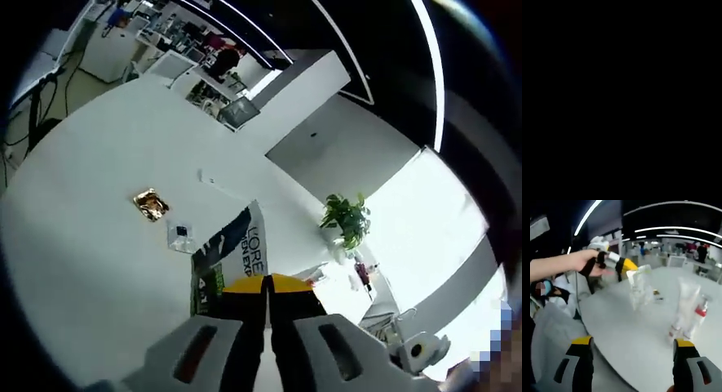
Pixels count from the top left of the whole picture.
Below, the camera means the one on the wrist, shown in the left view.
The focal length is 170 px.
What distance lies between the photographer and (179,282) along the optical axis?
0.237m

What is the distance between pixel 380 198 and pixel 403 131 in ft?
4.422

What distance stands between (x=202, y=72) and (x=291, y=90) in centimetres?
145.1

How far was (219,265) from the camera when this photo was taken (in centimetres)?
14.5

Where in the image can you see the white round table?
[81, 236]

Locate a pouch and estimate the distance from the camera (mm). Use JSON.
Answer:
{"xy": [229, 254], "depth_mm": 142}

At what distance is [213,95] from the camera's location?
217.6 cm

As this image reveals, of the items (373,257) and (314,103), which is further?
(314,103)

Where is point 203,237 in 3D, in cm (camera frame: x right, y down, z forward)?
(-12.8, 9.0, 34.6)

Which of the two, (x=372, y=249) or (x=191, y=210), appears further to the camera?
(x=372, y=249)

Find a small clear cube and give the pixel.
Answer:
(180, 236)

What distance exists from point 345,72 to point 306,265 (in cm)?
326.0

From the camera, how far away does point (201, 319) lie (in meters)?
0.056

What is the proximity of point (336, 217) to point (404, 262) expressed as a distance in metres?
1.720

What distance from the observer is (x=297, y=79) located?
227.3 centimetres

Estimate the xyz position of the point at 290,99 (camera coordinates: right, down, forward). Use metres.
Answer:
(0.442, -1.604, 2.517)

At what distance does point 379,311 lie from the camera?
2.489ft

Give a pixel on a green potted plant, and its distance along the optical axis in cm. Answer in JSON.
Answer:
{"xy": [346, 219], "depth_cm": 94.3}

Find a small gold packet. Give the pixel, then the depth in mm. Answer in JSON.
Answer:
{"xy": [151, 204], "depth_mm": 287}

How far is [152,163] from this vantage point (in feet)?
1.146

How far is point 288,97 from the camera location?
2.488 metres
